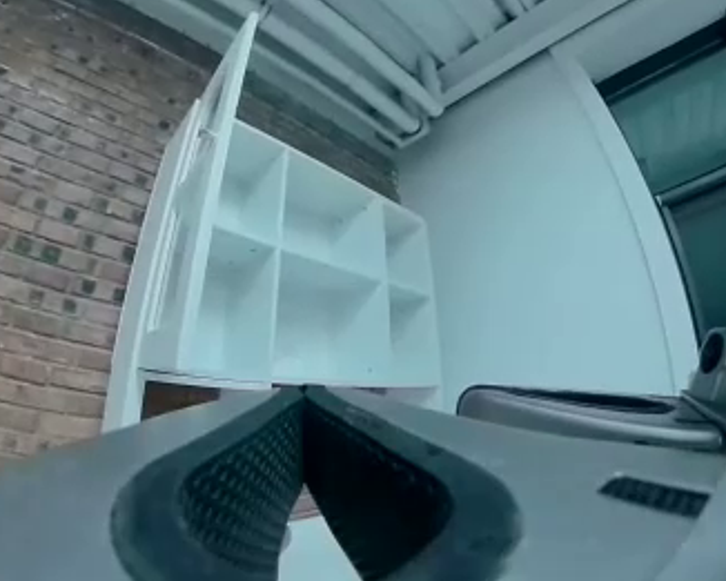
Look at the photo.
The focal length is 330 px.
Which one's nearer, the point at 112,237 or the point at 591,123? point at 112,237
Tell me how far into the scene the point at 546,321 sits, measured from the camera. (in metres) 1.29
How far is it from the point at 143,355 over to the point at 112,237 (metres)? 0.47
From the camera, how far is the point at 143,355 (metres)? 0.49
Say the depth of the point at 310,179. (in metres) 1.03
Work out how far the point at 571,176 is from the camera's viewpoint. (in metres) 1.29
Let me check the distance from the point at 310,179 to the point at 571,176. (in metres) 1.09
